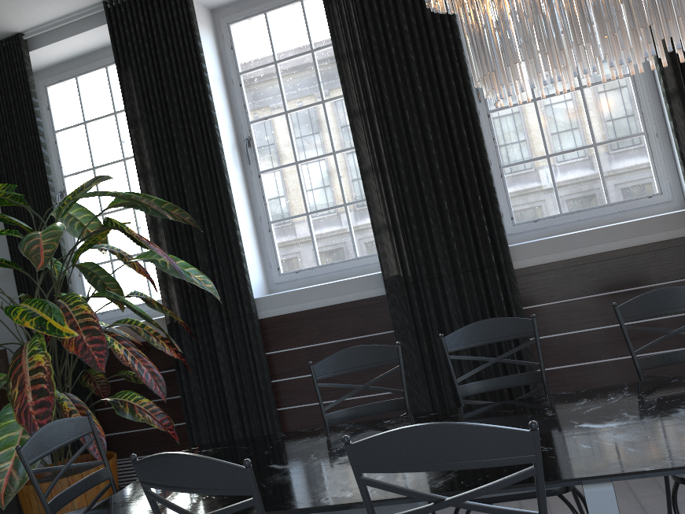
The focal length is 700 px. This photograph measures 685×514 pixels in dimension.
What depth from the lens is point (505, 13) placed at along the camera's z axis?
77.5 inches

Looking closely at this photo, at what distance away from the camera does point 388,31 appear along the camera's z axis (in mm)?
3925

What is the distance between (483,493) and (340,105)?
3.40m

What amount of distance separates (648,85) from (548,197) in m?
0.83

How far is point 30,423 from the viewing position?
9.85ft

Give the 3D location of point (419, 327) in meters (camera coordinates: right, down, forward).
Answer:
(0.43, 0.39, 3.96)

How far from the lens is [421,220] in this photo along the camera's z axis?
3.93m

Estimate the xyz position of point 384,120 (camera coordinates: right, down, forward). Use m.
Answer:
(0.24, -0.78, 3.96)

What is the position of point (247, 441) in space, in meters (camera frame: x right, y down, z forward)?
(-0.38, 0.73, 2.79)

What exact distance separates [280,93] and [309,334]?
1.62 meters

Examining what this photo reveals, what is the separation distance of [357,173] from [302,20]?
3.57 feet

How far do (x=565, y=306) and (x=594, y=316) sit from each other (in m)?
0.15

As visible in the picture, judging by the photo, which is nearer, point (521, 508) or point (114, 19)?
point (521, 508)

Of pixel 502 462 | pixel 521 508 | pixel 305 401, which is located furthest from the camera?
pixel 305 401

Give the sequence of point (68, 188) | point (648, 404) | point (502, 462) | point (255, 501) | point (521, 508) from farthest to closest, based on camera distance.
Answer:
1. point (68, 188)
2. point (521, 508)
3. point (648, 404)
4. point (255, 501)
5. point (502, 462)

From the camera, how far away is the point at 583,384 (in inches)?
151

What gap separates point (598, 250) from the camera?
3772 millimetres

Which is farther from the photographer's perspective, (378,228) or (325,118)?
(325,118)

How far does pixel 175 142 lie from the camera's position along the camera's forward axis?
170 inches

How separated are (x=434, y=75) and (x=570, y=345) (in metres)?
1.66

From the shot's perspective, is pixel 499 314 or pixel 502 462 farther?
pixel 499 314

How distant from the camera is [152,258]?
155 inches

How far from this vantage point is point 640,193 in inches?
159
